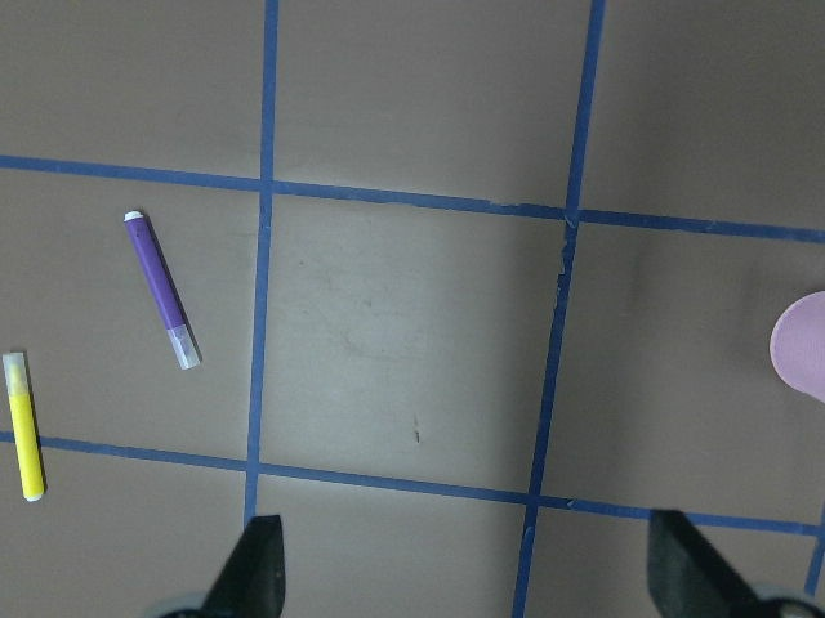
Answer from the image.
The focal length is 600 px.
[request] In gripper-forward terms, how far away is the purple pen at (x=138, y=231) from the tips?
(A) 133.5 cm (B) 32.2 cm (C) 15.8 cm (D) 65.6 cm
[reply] B
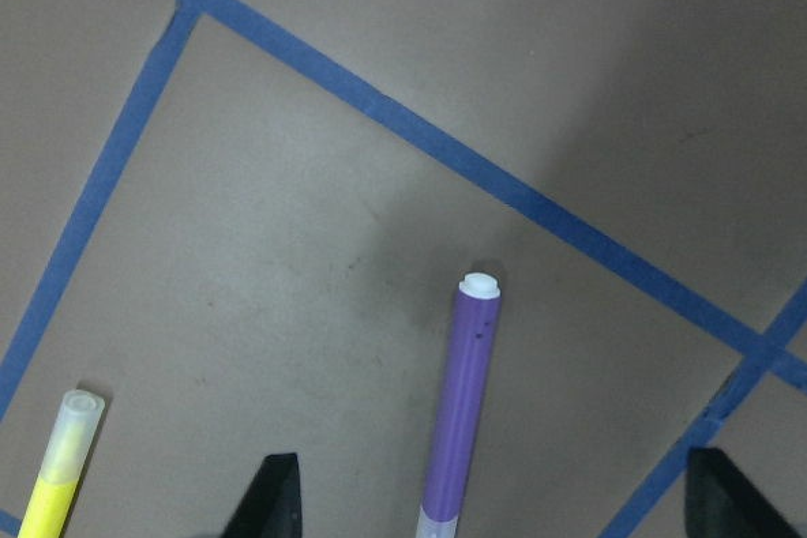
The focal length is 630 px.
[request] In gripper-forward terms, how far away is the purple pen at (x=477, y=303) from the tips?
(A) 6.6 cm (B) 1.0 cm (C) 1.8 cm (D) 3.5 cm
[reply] A
